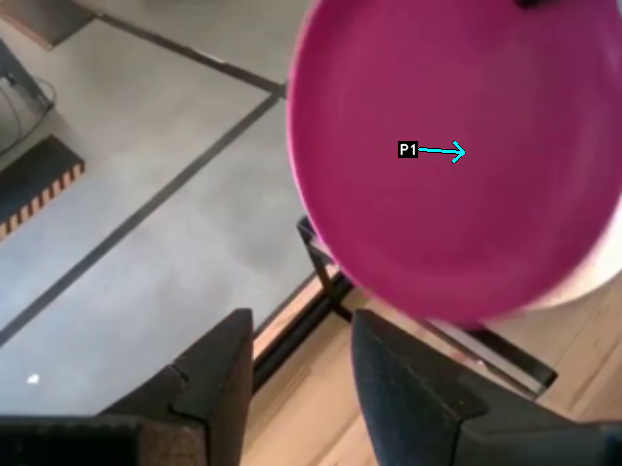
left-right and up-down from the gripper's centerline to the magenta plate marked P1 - 9.4 cm to the right, 2.5 cm up
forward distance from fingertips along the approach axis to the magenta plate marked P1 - 14.2 cm
